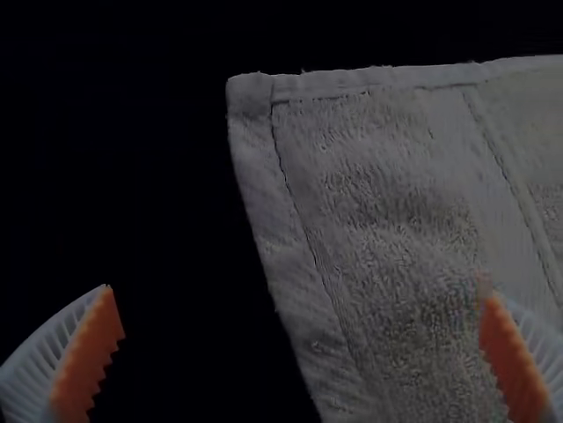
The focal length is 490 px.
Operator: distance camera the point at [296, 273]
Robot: Around 12.5 centimeters.
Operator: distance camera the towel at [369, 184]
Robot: Around 13.8 centimeters.
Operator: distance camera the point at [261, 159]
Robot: Around 13.6 centimeters.
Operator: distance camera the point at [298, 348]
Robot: Around 11.7 centimeters.
